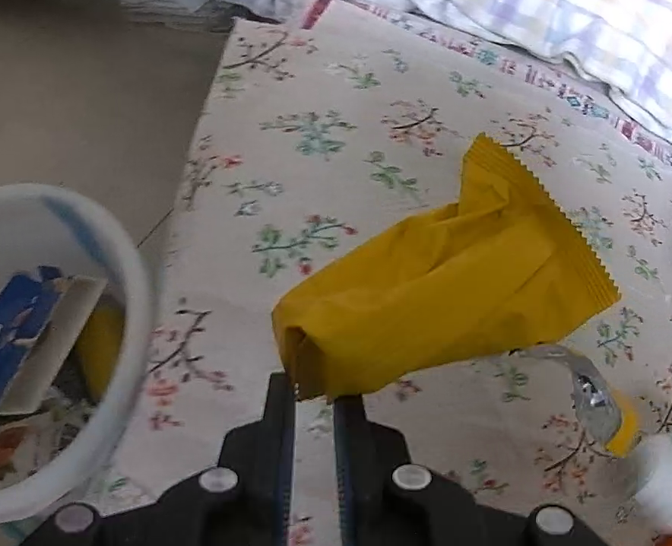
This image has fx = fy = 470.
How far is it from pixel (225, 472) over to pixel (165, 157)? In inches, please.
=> 25.5
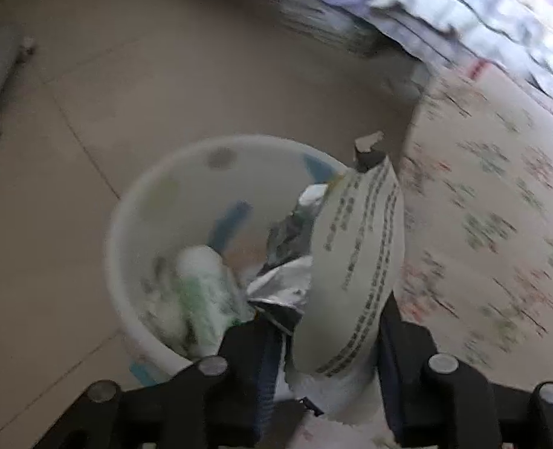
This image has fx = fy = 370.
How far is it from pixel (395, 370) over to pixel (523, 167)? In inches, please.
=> 12.0
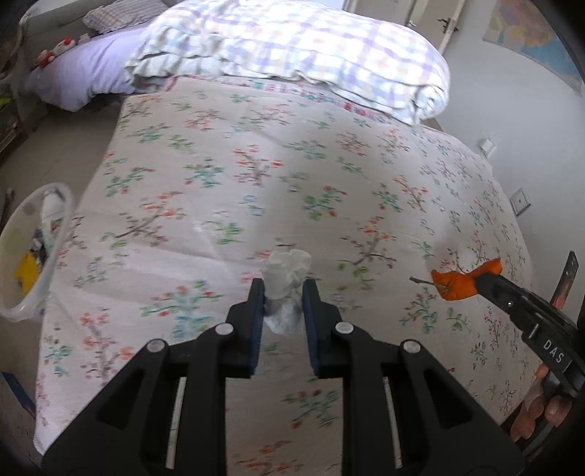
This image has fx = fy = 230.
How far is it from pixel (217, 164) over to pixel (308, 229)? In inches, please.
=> 4.4
